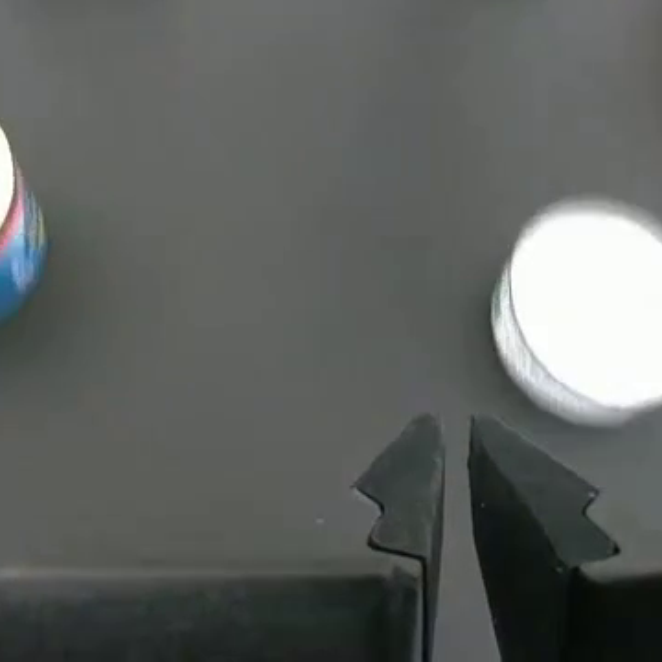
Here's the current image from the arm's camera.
What about the whitish tin located at (604,315), within 9 inches of the jaw tips? Return a boolean. Answer: true
